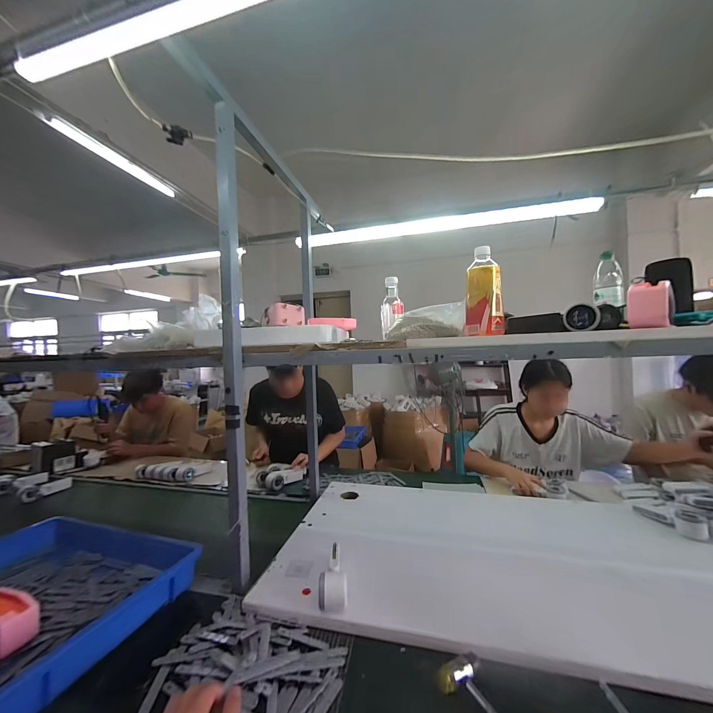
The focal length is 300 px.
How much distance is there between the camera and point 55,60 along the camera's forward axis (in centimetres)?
57.3

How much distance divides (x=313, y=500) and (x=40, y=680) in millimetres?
675

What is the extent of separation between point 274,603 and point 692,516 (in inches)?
31.37

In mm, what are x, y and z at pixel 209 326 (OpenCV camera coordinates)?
(-457, -94, 941)

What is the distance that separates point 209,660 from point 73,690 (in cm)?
21.1

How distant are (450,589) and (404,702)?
0.749ft

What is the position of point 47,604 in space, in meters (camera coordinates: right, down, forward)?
(-0.645, 0.517, 0.629)

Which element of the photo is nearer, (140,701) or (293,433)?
(140,701)

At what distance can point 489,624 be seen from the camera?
1.819 feet

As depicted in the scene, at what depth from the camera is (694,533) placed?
1.751 ft

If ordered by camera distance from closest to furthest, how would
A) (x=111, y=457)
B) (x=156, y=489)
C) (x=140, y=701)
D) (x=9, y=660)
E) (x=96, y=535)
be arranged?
(x=140, y=701)
(x=9, y=660)
(x=96, y=535)
(x=156, y=489)
(x=111, y=457)

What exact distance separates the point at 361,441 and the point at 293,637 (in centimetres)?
214.5

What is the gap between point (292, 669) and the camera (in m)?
0.484

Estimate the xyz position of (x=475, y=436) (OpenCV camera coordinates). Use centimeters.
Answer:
(52.8, 35.6, 133.3)

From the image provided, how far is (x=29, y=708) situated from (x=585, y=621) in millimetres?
876

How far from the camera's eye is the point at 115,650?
543mm

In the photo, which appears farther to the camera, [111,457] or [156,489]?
[111,457]

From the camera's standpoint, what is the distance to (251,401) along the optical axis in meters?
1.639

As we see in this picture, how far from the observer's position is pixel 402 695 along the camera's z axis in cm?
44.9

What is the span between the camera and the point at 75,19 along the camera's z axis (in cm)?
49.2

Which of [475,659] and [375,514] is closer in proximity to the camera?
[475,659]

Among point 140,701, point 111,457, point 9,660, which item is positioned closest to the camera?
point 140,701

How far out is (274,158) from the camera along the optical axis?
868mm
